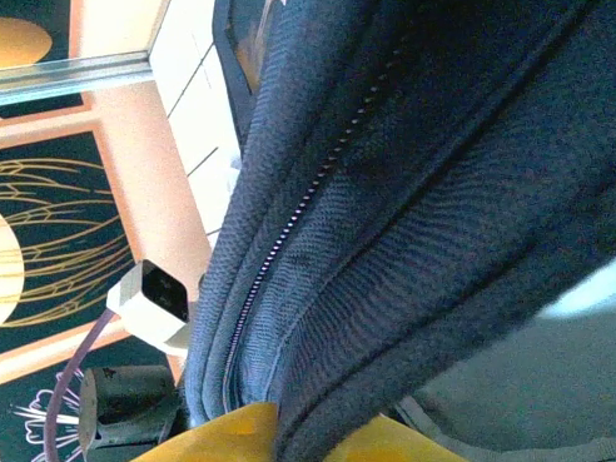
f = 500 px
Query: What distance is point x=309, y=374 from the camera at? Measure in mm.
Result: 72mm.
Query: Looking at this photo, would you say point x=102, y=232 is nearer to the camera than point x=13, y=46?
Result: No.
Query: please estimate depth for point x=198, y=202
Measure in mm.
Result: 778mm.
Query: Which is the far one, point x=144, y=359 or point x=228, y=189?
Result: Point x=144, y=359.
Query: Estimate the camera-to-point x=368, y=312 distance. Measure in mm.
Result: 67mm.
